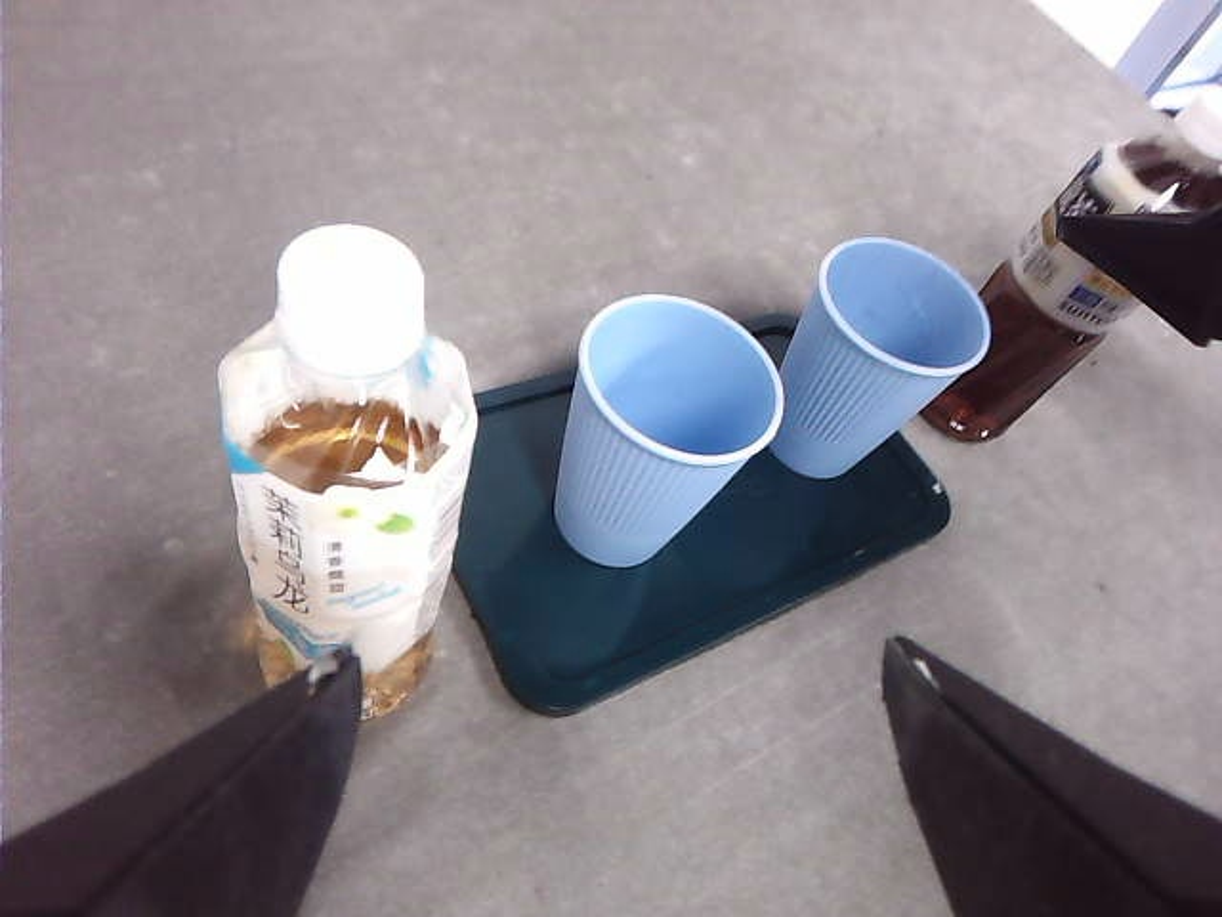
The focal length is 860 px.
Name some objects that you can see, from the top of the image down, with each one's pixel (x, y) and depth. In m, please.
clear plastic tea bottle: [1049, 306]; 0.441 m
light blue cup: [888, 325]; 0.445 m
light blue cup: [673, 396]; 0.387 m
clear plastic tea bottle: [350, 428]; 0.204 m
dark green tray: [566, 633]; 0.380 m

